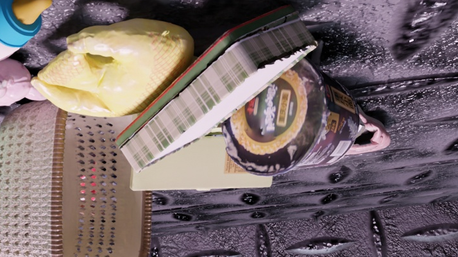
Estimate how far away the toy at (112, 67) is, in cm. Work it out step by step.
Opposite edges: (43, 68), (187, 67)
Real span ≈ 13.8 cm
Span in pixels = √((187 - 43)² + (68 - 67)²) = 144 px
Focal length ≈ 590 px
Depth = focal length × real span / span in pixels = 590 × 13.8 / 144 = 56.5 cm
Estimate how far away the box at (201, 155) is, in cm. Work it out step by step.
Opposite edges: (130, 184), (272, 178)
Real span ≈ 17.1 cm
Span in pixels = √((272 - 130)² + (184 - 178)²) = 142 px
Depth = focal length × real span / span in pixels = 590 × 17.1 / 142 = 71.0 cm
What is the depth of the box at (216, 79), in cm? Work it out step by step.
Opposite edges: (124, 157), (299, 17)
Real span ≈ 21.6 cm
Span in pixels = √((299 - 124)² + (157 - 17)²) = 224 px
Depth = focal length × real span / span in pixels = 590 × 21.6 / 224 = 56.9 cm
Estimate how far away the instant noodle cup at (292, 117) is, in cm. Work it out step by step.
Opposite edges: (241, 167), (343, 87)
Real span ≈ 14.4 cm
Span in pixels = √((343 - 241)² + (167 - 87)²) = 130 px
Depth = focal length × real span / span in pixels = 590 × 14.4 / 130 = 65.4 cm
